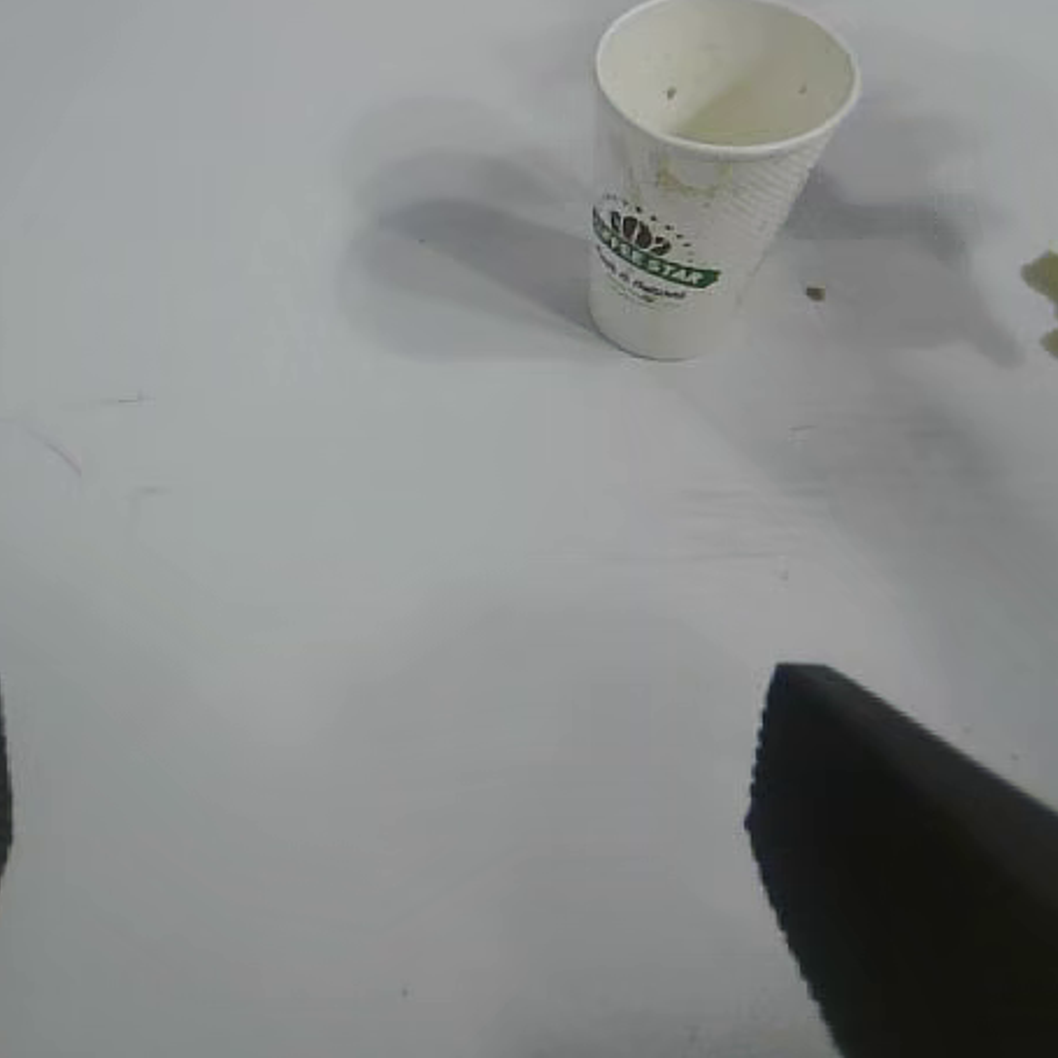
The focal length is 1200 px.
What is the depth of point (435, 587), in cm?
42.8
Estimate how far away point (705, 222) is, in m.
0.414
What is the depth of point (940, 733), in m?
0.391
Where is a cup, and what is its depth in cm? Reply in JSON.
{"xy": [719, 163], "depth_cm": 38.8}
